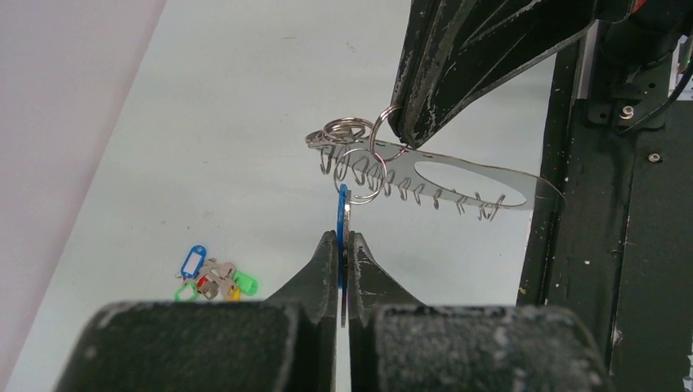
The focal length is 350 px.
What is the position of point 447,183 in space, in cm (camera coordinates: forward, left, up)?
(42.7, -11.9, 1.6)

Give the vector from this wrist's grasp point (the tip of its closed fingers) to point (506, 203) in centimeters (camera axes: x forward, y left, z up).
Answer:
(25.3, -18.2, 1.1)

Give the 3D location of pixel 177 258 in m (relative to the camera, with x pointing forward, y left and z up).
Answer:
(0.521, 0.255, -0.092)

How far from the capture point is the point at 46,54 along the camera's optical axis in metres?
0.538

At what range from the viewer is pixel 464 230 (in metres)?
0.407

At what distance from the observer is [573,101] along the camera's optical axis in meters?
0.407

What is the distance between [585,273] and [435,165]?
0.196 m

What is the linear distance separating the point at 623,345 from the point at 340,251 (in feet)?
1.172

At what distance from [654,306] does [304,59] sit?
526 millimetres

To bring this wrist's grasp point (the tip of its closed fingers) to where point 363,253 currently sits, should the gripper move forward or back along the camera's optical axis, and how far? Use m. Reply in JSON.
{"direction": "back", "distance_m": 0.032}

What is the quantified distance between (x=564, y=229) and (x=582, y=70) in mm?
193

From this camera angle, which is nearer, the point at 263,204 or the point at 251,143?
the point at 263,204

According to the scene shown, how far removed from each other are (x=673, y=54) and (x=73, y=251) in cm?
87.9

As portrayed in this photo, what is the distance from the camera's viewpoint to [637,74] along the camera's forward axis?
0.381 metres

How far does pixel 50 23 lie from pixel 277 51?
1.139ft

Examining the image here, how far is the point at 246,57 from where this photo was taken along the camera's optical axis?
586 mm

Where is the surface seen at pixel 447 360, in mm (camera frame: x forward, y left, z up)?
(31, -9, -14)

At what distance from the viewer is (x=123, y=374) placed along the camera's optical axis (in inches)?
1.18

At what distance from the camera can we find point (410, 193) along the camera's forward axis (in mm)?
439

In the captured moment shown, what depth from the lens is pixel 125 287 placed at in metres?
0.537

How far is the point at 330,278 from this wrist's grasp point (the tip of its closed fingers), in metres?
0.056

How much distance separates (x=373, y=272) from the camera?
0.099 meters

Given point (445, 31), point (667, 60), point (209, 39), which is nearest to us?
point (445, 31)

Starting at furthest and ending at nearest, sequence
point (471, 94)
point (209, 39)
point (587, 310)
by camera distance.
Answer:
point (209, 39) → point (587, 310) → point (471, 94)

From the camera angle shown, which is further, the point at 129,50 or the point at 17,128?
the point at 129,50

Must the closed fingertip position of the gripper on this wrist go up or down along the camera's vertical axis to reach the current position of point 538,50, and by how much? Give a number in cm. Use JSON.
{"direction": "up", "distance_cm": 7.4}

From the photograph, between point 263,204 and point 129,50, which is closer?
point 263,204
